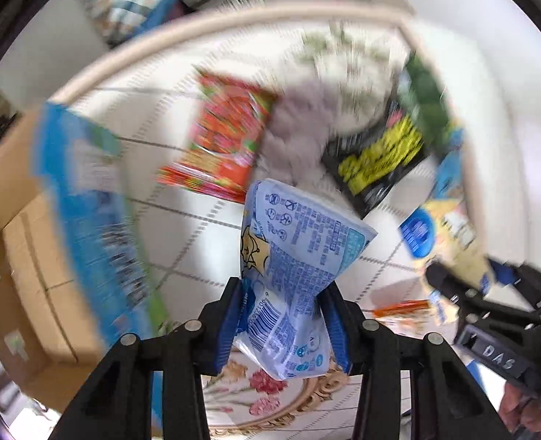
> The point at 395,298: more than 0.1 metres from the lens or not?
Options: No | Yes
Yes
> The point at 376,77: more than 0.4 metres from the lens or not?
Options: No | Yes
No
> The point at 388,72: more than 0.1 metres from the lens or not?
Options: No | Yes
Yes
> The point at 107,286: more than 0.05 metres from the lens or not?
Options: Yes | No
Yes
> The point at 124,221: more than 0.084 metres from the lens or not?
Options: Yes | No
Yes
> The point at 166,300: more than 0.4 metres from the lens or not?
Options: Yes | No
No
